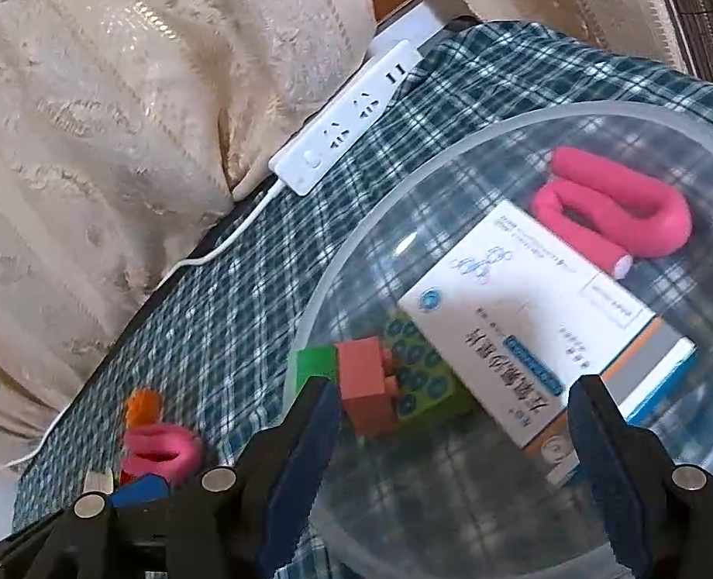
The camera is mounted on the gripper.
Query: Of pixel (x=694, y=43) and pixel (x=300, y=410), which is a longer way from the camera?
Result: Pixel (x=694, y=43).
Query: Of pixel (x=310, y=153) and pixel (x=477, y=380), which is a longer way from the camera?
Result: Pixel (x=310, y=153).
Query: Of pixel (x=591, y=139) and pixel (x=449, y=123), which is a longer way from the camera?
Result: Pixel (x=449, y=123).
Query: From where this photo was taken, how far away is pixel (x=121, y=156)?
Result: 43.9 centimeters.
Query: How far do you reckon pixel (x=300, y=410) is from pixel (x=477, y=380)?
Result: 7.9 centimeters.
Query: So how far is pixel (x=591, y=139) from pixel (x=121, y=156)?
Result: 43.4 centimeters.
